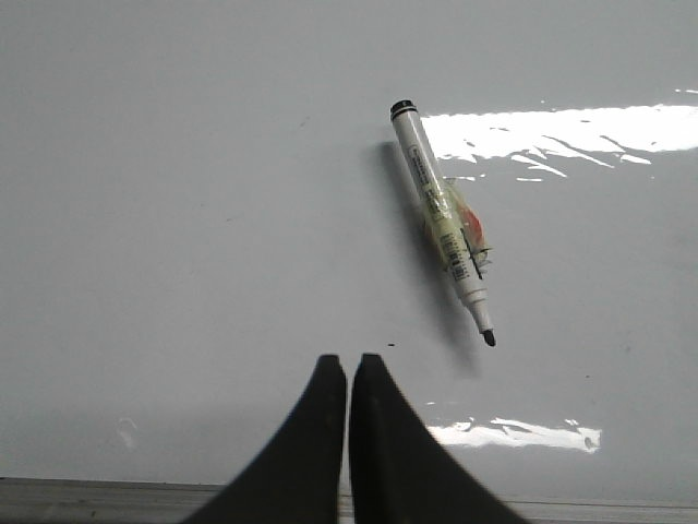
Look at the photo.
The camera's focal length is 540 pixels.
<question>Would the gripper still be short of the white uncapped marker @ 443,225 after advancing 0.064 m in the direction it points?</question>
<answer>yes</answer>
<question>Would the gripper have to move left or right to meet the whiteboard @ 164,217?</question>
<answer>left</answer>
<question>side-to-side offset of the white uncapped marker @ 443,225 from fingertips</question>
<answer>0.049 m to the right</answer>
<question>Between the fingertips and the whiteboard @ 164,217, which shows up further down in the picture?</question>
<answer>the fingertips</answer>
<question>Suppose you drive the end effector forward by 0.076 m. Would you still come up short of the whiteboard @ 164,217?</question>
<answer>yes</answer>
